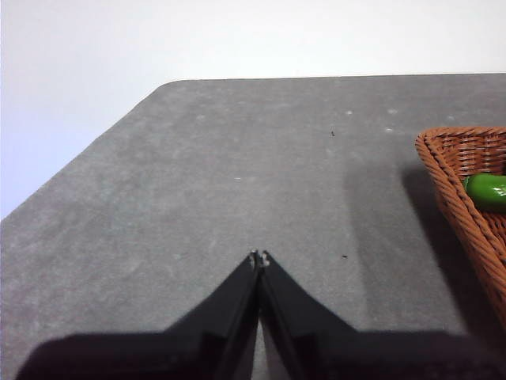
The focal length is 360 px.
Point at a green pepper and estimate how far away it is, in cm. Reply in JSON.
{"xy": [485, 188], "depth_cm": 31.1}
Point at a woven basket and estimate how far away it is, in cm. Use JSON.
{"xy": [454, 153], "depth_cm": 34.9}
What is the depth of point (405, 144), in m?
0.464
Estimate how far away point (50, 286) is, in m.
0.289
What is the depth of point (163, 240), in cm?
33.0
